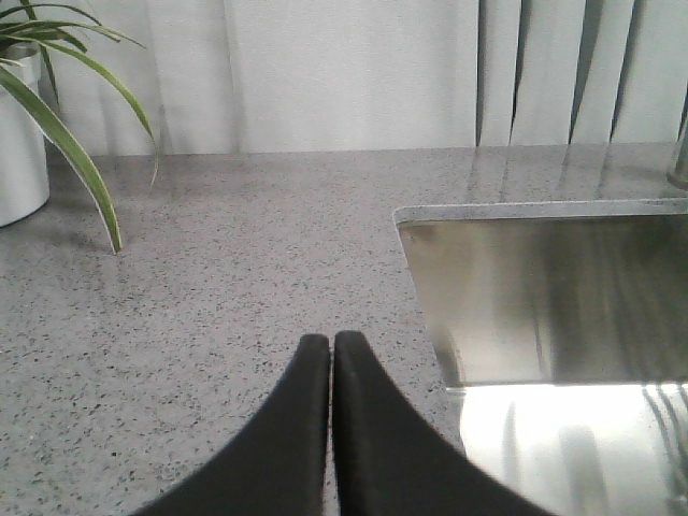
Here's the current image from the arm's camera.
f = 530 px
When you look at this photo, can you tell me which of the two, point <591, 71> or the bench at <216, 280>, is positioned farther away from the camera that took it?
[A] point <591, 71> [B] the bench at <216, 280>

A

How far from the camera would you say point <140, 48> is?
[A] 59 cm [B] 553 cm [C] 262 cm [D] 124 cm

A

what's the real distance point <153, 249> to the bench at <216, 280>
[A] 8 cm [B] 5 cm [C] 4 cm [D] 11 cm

A

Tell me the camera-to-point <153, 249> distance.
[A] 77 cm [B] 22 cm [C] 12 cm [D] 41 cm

D

